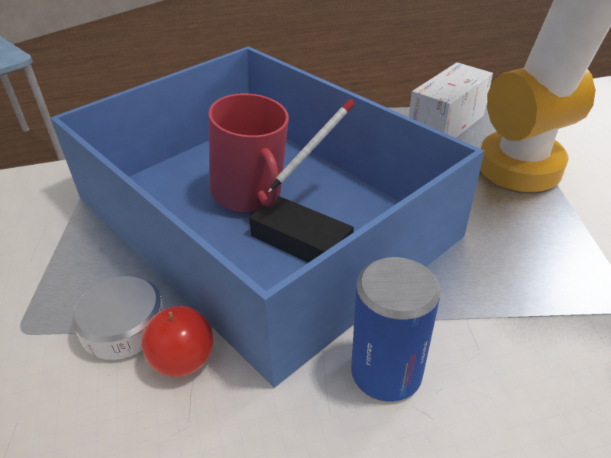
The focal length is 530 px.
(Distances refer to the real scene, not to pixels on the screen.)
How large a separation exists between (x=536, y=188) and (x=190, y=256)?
0.46 m

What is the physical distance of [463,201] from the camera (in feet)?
1.93

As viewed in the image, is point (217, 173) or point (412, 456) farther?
point (217, 173)

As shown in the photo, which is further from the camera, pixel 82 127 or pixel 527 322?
pixel 82 127

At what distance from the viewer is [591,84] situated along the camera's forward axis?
64.6cm

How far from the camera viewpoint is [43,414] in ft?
1.56

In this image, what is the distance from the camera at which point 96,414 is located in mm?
474

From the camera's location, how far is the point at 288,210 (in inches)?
24.93

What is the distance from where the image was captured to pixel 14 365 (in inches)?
20.26

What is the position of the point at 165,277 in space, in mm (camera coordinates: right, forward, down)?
(-154, 586, 53)

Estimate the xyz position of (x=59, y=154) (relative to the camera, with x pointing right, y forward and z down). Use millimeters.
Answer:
(-1041, 2258, -315)

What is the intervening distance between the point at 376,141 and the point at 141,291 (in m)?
0.33

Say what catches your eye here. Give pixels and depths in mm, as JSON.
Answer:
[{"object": "block", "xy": [297, 229], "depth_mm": 607}, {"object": "can", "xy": [115, 316], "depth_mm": 511}, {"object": "box", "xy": [451, 99], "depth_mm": 747}, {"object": "pen", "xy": [312, 143], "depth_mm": 595}]

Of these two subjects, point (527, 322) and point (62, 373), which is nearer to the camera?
point (62, 373)

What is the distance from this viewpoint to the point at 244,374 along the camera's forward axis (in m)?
0.50

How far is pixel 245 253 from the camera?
620mm

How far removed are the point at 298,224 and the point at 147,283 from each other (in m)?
0.18

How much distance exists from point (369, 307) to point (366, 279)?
0.084ft
